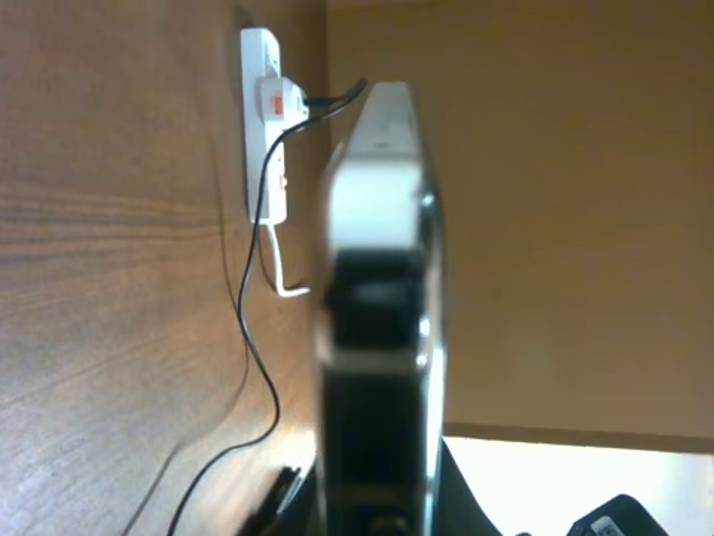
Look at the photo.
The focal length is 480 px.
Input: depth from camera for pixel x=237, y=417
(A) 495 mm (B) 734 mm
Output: (A) 495 mm
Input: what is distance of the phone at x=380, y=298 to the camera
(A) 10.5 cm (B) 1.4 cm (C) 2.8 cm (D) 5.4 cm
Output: (D) 5.4 cm
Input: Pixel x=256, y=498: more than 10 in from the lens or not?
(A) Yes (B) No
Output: (A) Yes
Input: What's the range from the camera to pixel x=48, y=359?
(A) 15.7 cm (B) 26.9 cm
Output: (B) 26.9 cm
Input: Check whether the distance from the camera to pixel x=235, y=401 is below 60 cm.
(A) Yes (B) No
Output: (A) Yes
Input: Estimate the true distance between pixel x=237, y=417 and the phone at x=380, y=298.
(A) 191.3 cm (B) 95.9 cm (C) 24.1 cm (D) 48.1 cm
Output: (D) 48.1 cm
